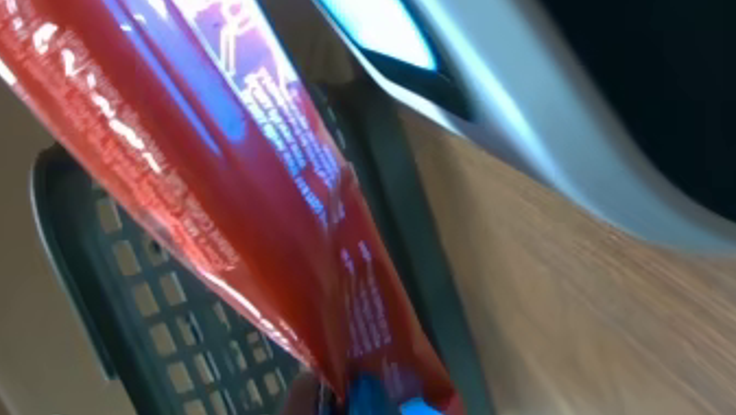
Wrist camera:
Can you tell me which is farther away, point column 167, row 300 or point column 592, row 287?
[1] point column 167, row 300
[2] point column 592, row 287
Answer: [1] point column 167, row 300
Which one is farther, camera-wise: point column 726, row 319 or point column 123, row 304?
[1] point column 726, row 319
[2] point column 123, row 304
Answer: [2] point column 123, row 304
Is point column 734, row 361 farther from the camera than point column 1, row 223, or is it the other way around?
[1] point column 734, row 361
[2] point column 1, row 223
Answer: [2] point column 1, row 223
